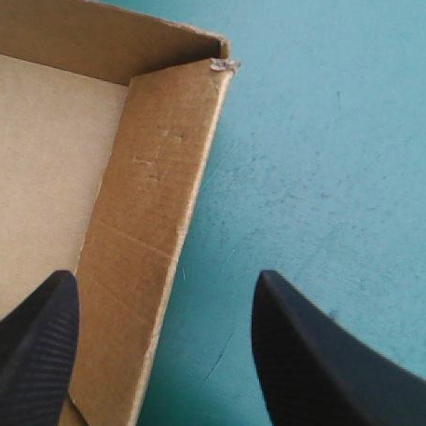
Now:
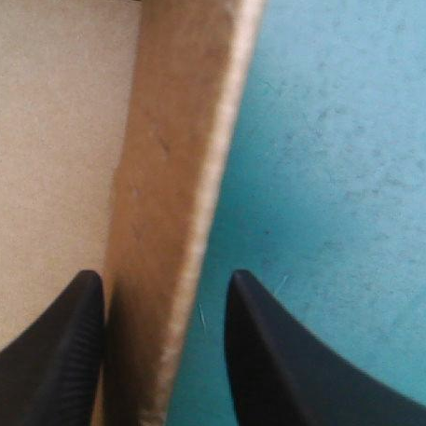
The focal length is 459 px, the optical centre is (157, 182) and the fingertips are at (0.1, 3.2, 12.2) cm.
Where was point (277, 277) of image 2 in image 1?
[229, 250]
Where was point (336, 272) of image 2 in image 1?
[261, 247]
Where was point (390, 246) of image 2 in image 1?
[290, 232]
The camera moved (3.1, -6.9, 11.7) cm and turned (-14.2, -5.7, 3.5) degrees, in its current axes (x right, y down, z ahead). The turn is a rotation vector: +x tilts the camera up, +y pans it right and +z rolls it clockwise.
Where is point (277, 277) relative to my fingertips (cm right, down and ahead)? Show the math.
Same point in image 1: (229, 250)
Lens distortion: small
Without the rotation = (229, 250) rotated by (14.2, 5.7, -3.5) degrees = (277, 130)
Disparity in y = 130 - 277 = -147 px
Pixels from centre = 130 - 182 = -52 px
Depth = (focal length * move down - pixels from centre * move ahead) / disparity = (459 * (-6.9) - (-52) * 11.7) / (-147) = (-3167.1 - (-608.4)) / (-147) = -2558.7 / (-147) = 17.4 cm
Right of the camera = (x - centre x) * depth / focal length = (277 - 157) * 17.4 / 459 = 4.5 cm
Down from the camera = (y - centre y) * depth / focal length = (277 - 182) * 17.4 / 459 = 3.6 cm
From the fingertips = (right, down, depth) - fingertips = (4.5, 3.6, 17.4) - (0.1, 3.2, 12.2) = (4.4, 0.4, 5.2) cm
Is that point where the fingertips would close? no
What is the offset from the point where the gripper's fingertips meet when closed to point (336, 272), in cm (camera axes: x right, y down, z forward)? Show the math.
Same point in image 1: (261, 247)
Lens distortion: small
Without the rotation = (261, 247) rotated by (14.2, 5.7, -3.5) degrees = (311, 125)
Disparity in y = 125 - 272 = -147 px
Pixels from centre = 125 - 182 = -57 px
Depth = (focal length * move down - pixels from centre * move ahead) / disparity = (459 * (-6.9) - (-57) * 11.7) / (-147) = (-3167.1 - (-666.9)) / (-147) = -2500.2 / (-147) = 17.0 cm
Right of the camera = (x - centre x) * depth / focal length = (336 - 157) * 17.0 / 459 = 6.6 cm
Down from the camera = (y - centre y) * depth / focal length = (272 - 182) * 17.0 / 459 = 3.3 cm
From the fingertips = (right, down, depth) - fingertips = (6.6, 3.3, 17.0) - (0.1, 3.2, 12.2) = (6.5, 0.1, 4.8) cm
Is that point where the fingertips would close? no
